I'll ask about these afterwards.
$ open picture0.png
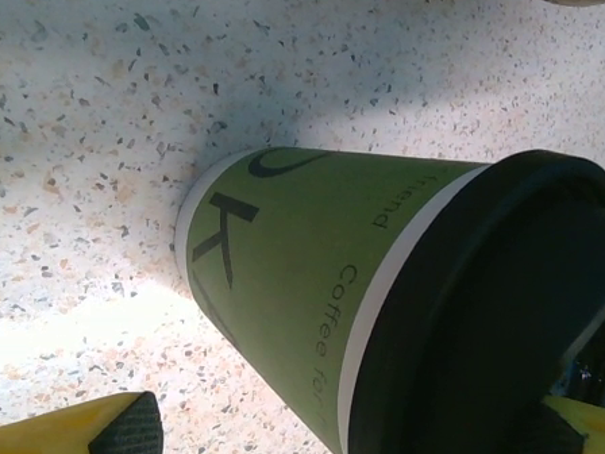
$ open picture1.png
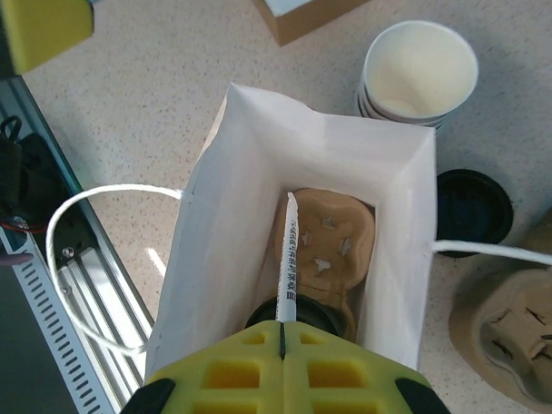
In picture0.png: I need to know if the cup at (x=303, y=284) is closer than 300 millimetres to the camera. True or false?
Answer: true
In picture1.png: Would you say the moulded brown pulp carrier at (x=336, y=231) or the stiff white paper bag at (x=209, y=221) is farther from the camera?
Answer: the moulded brown pulp carrier
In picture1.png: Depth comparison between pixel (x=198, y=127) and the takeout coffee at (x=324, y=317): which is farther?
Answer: pixel (x=198, y=127)
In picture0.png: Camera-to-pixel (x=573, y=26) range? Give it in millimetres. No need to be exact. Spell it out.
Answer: two hundred ninety-two millimetres
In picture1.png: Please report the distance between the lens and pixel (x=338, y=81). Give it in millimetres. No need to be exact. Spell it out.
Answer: four hundred seventy-five millimetres
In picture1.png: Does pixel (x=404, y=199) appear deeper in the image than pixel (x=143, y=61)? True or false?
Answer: false
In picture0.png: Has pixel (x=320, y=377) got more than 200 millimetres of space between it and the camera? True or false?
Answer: false
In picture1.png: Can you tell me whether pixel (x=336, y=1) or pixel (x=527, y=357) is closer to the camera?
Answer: pixel (x=527, y=357)
